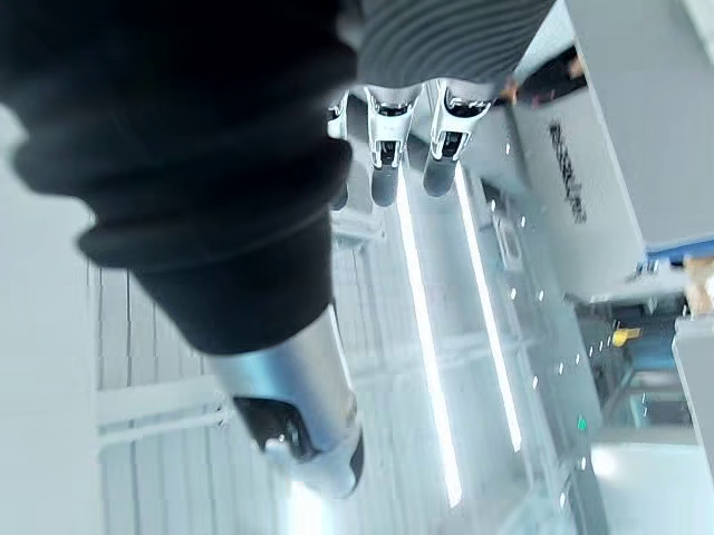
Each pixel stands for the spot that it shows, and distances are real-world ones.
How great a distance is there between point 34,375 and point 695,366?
7.819 ft

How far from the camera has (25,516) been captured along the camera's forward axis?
1358 mm

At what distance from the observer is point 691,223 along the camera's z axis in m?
0.838

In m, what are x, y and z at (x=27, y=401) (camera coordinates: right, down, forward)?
(-1.416, 0.541, 1.475)

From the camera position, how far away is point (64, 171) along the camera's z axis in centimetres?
11.3

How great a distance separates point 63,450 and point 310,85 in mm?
2074

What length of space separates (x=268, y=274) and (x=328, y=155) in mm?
57

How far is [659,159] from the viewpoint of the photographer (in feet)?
2.901

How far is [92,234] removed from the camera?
13.4 cm

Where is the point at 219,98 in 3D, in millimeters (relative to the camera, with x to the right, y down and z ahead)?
(-38, -54, 101)

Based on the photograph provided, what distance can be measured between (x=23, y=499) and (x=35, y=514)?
0.078 metres

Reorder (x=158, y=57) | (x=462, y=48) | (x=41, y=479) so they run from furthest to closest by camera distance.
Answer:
1. (x=41, y=479)
2. (x=462, y=48)
3. (x=158, y=57)

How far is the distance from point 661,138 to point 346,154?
45.39 inches

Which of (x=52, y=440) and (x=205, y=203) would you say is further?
(x=52, y=440)

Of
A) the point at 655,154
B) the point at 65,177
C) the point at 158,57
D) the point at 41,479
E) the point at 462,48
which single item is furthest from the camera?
the point at 41,479

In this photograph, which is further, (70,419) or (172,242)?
(70,419)

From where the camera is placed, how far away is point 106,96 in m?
0.099

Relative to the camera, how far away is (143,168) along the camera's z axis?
10.7 cm

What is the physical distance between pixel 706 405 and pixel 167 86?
1.200 metres

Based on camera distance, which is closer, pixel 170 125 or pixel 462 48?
pixel 170 125

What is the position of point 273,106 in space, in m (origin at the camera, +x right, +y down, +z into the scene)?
(-0.024, -0.056, 0.109)

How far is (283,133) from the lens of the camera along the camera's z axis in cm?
11.6

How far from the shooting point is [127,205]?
0.116 metres
